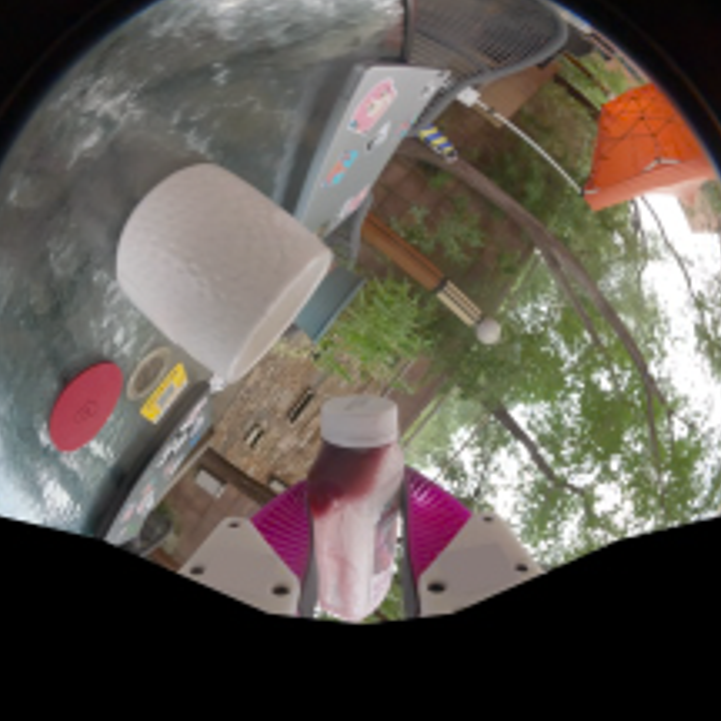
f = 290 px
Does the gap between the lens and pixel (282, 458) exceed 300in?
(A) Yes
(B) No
(B)
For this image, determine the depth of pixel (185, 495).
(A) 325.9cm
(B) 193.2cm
(A)
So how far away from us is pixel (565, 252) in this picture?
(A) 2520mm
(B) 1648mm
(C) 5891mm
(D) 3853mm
(A)
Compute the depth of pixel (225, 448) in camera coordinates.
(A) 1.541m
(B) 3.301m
(B)
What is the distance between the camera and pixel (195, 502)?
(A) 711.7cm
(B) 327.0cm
(B)
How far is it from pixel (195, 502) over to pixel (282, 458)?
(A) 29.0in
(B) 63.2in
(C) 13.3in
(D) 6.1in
(B)
